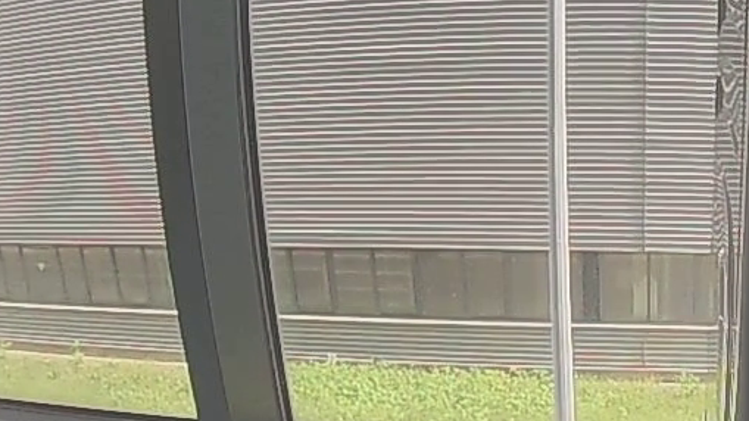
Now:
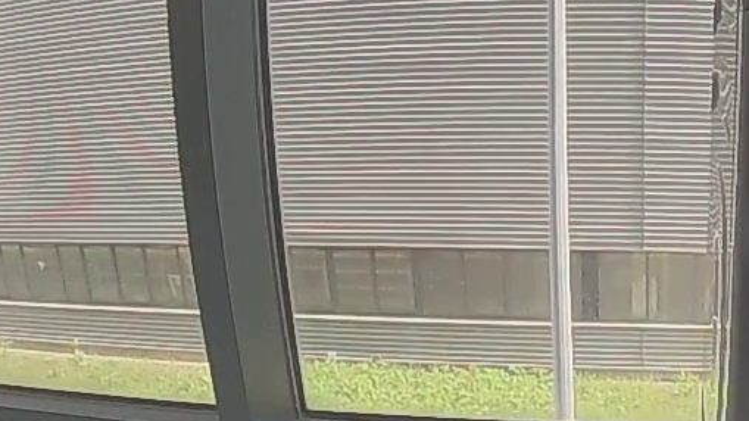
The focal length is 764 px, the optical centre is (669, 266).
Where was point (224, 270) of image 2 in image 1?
[204, 280]
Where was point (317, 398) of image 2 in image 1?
[307, 408]
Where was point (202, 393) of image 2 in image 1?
[186, 407]
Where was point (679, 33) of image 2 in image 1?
[682, 32]
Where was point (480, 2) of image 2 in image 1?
[477, 2]
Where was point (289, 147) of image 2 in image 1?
[280, 149]
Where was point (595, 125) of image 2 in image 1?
[595, 126]
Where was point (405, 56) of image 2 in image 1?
[397, 59]
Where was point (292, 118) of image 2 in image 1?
[286, 118]
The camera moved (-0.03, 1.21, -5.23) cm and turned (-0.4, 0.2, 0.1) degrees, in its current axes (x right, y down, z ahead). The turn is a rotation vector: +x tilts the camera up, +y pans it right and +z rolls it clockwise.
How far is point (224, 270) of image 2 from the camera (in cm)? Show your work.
Same point in image 1: (204, 280)
Lens distortion: too large to triangulate
Estimated depth ~ 106.8 cm
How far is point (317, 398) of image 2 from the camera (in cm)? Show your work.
Same point in image 1: (307, 408)
Lens distortion: too large to triangulate
Estimated depth ~ 129.9 cm
